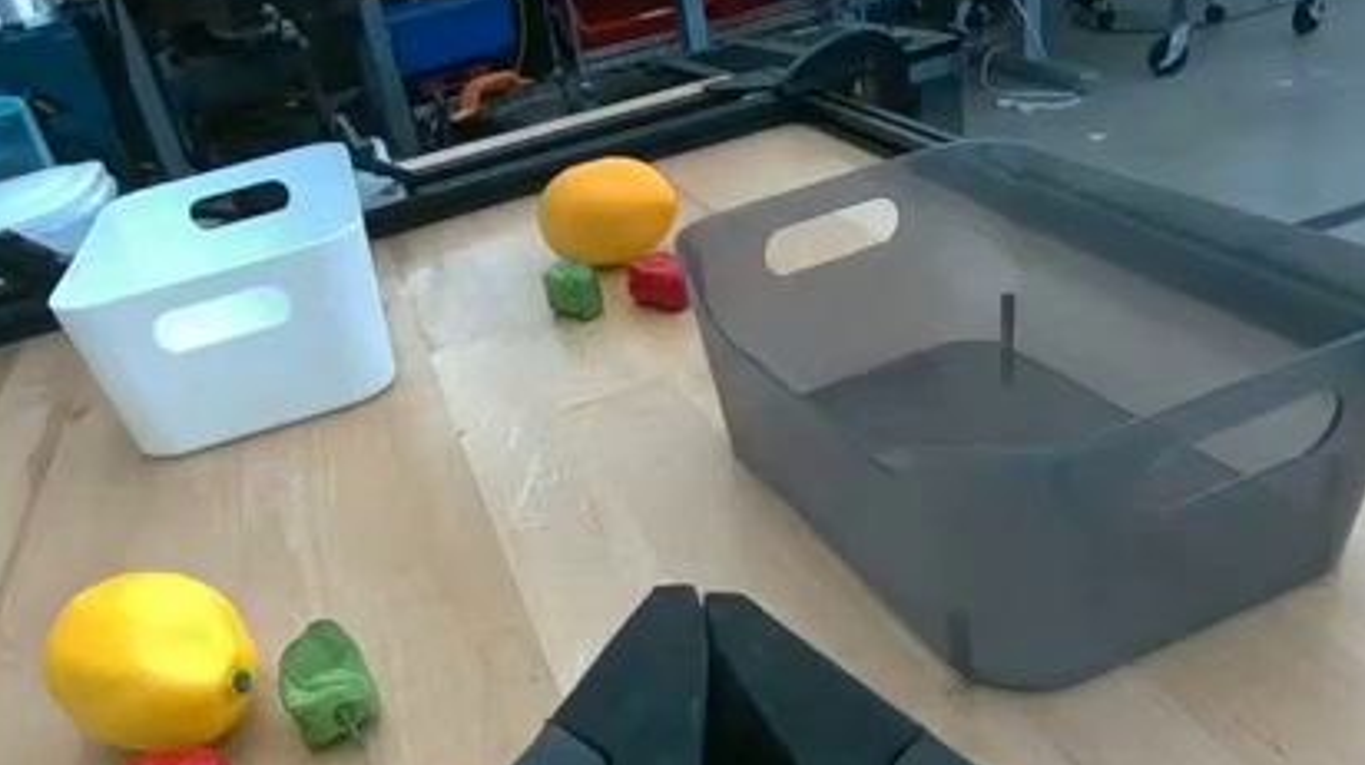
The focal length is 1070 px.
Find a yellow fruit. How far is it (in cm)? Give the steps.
Pixel: (150, 654)
Edge pixels: (44, 662), (256, 662)
Span in the image = 256 - 44 = 212 px
Actual span: about 6.0 cm
Distance from the camera = focal length * actual span / span in the image = 1070 * 6.0 / 212 = 30.3 cm
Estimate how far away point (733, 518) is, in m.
0.370
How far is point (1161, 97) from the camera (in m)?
3.496
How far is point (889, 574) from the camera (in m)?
0.304
